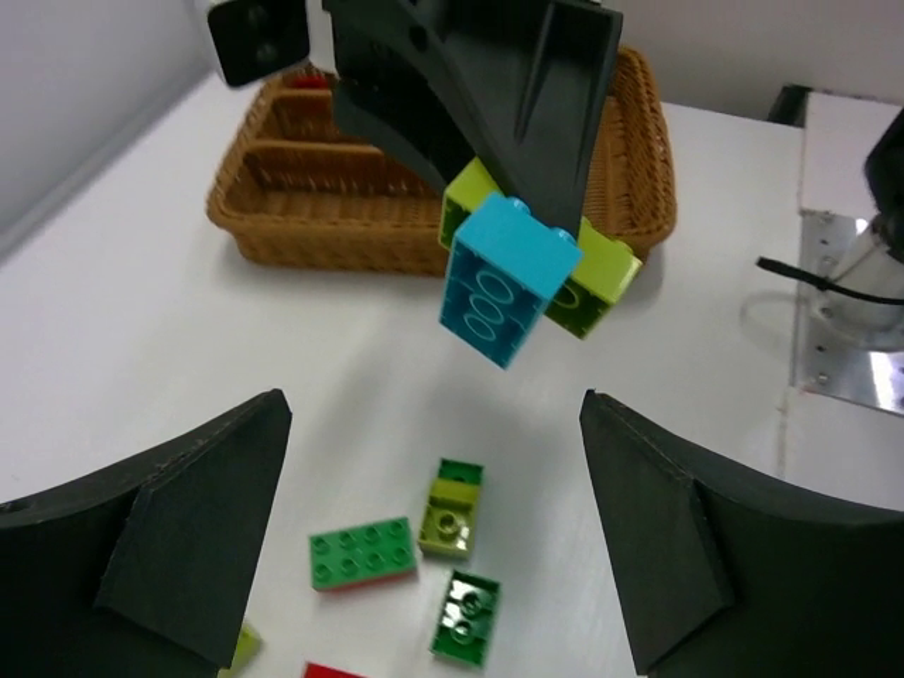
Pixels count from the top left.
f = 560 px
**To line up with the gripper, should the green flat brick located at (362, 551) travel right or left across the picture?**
Right.

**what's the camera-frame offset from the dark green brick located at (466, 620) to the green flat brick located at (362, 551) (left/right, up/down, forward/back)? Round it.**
6 cm to the left; 3 cm up; 2 cm forward.

